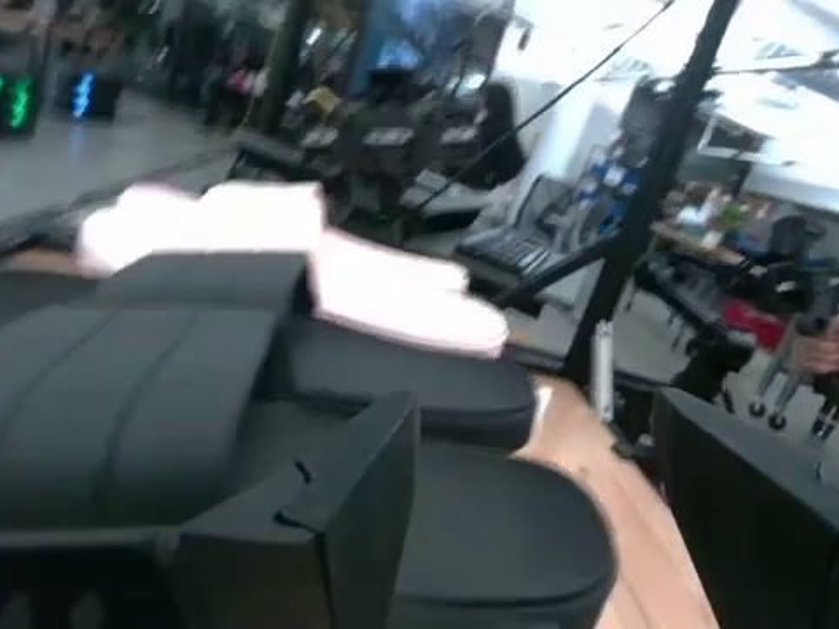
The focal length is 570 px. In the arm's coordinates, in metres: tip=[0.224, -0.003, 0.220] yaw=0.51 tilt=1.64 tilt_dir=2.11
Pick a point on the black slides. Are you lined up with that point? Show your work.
Black slides: pixel (158, 402)
Spot straight below the gripper: below the image
Error right in the image ~ -0.080 m
Error up in the image ~ 0.017 m
Image right, in the arm's axes = (cos(yaw), sin(yaw)) = (cos(0.51), sin(0.51)) = (0.873, 0.488)
Image up, in the arm's axes = (-sin(yaw), cos(yaw)) = (-0.488, 0.873)
Move = error right * image right + error up * image up = -0.080 * (0.873, 0.488) + 0.017 * (-0.488, 0.873) = (-0.078, -0.024) m
Goal = tip + move = (0.224, -0.003) + (-0.078, -0.024) = (0.146, -0.027) m
Length of the move = sqrt((-0.078)**2 + (-0.024)**2) = 0.082 m
Lined up (within 0.02 m)? 0.082 >= 0.02, so no
